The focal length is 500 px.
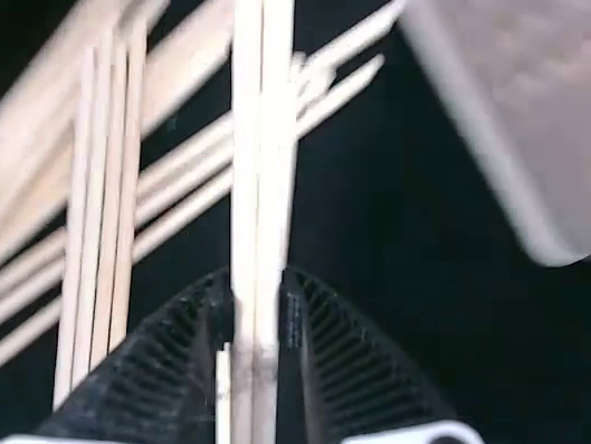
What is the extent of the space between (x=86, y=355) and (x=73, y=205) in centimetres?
5.5

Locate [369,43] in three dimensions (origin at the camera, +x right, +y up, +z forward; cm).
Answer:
(3.0, 7.1, 20.2)

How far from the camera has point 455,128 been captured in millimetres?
206

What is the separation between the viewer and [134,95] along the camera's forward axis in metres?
0.19

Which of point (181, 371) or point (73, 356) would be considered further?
point (73, 356)

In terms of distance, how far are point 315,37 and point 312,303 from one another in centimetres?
11.9

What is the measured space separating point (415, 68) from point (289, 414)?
14.7cm

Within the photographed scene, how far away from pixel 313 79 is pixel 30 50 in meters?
0.10

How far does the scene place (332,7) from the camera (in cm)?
19.9

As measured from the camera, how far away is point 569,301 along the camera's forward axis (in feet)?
0.70

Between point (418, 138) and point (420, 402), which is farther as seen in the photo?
point (418, 138)

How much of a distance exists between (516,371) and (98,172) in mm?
187

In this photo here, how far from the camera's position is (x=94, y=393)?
0.301 feet

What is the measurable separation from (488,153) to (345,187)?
61mm

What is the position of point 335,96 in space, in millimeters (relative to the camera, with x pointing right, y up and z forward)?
(16, 50, 200)

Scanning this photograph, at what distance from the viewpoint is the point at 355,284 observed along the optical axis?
0.666 feet

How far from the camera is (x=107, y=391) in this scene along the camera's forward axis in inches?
3.63

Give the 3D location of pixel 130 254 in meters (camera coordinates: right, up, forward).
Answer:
(-0.062, -0.012, 0.190)

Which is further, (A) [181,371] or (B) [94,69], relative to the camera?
(B) [94,69]

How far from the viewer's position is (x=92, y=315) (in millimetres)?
188

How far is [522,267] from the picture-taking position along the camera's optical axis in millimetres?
212
